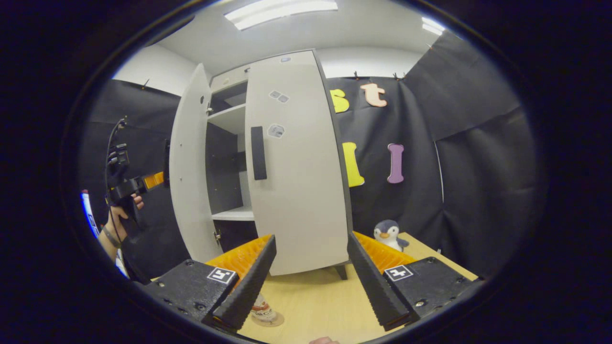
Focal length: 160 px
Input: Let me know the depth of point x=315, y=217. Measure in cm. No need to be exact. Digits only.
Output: 39
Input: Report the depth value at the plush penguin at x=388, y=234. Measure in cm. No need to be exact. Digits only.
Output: 48
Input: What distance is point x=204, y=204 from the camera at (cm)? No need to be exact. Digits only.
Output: 47
